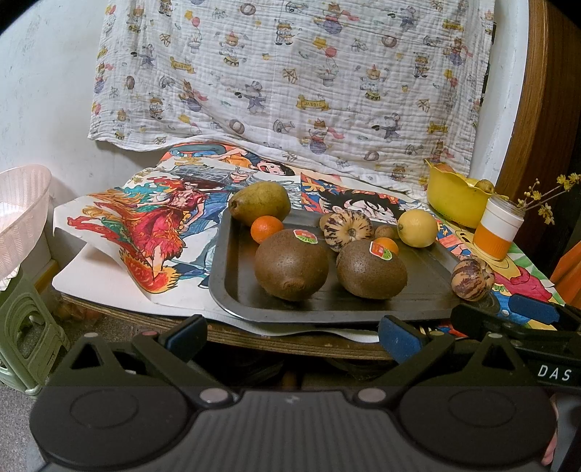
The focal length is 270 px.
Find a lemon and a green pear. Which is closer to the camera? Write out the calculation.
Lemon: pixel (417, 228), depth ≈ 33.5 cm
Green pear: pixel (260, 203), depth ≈ 27.8 cm
Compare the depths: 27.8 < 33.5
Answer: green pear
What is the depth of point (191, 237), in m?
0.263
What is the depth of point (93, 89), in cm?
46.7
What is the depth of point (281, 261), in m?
0.182
